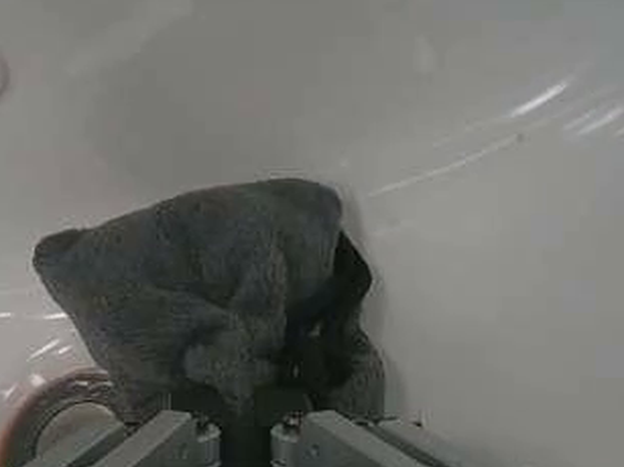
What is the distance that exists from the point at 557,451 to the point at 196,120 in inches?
5.66

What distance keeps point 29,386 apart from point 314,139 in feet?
0.445

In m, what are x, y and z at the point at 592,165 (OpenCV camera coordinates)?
(0.083, -0.021, 0.252)

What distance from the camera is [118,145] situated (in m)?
0.250

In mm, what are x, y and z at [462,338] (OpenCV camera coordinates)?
(45, 32, 254)

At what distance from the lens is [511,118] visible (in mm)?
255

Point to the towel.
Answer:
(206, 283)

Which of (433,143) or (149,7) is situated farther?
(433,143)

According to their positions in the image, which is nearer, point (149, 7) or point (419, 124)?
point (149, 7)

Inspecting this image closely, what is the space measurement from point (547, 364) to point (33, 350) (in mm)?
174

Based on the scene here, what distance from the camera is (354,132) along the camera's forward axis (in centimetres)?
25.6

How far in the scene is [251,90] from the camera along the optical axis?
0.241 m

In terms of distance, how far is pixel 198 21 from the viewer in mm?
224

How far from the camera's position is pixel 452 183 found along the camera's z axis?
26.2 cm

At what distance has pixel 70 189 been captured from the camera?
0.854ft

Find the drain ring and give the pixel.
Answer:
(47, 409)

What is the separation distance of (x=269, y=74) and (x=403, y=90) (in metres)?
0.042

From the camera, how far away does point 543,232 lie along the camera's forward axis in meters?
0.255
